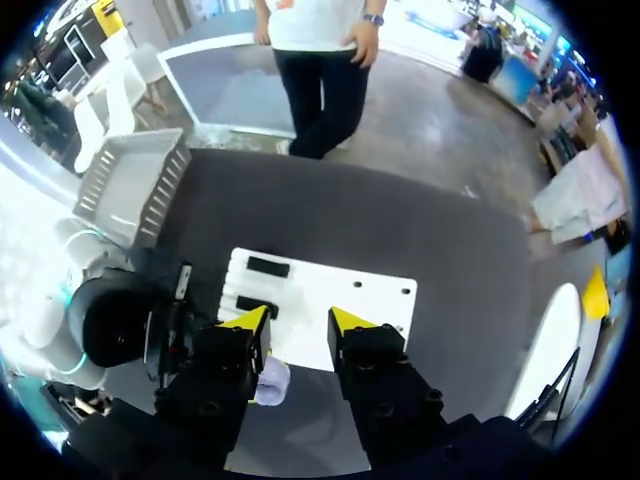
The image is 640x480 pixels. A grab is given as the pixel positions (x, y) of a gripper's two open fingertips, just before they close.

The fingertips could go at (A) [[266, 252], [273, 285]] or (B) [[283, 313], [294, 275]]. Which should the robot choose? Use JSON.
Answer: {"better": "A", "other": "finger_hits_object"}

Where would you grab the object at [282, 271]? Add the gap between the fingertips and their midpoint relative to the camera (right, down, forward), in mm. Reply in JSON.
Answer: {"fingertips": [[267, 282], [273, 255]], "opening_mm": 41, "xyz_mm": [-54, 52, 307]}

